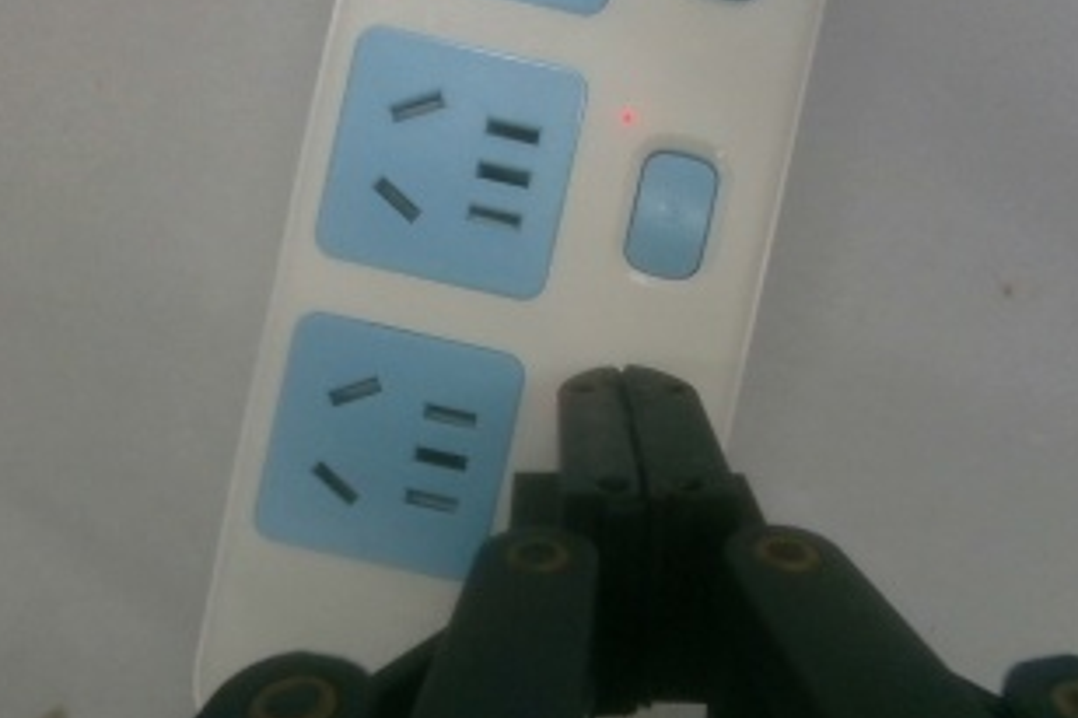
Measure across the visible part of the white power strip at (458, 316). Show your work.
Actual size ≈ 6.9 cm
Endpoints: (279, 278), (741, 378)
Apparent size = √((741 - 279)² + (378 - 278)²) = 473 px
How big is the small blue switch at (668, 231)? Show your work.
Actual size ≈ 1.8 cm
Endpoints: (659, 274), (686, 154)
Apparent size = √((686 - 659)² + (274 - 154)²) = 123 px
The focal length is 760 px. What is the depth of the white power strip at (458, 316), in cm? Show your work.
Depth = focal length × actual size / apparent size = 760 × 6.9 / 473 = 11.1 cm
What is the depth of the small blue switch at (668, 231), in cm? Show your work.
Depth = focal length × actual size / apparent size = 760 × 1.8 / 123 = 11.1 cm
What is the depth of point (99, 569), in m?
0.140
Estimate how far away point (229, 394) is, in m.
0.139
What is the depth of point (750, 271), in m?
0.112
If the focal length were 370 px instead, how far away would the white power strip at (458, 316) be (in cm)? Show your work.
Depth = focal length × actual size / apparent size = 370 × 6.9 / 473 = 5.4 cm
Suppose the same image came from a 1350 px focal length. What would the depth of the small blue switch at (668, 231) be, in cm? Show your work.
Depth = focal length × actual size / apparent size = 1350 × 1.8 / 123 = 19.8 cm
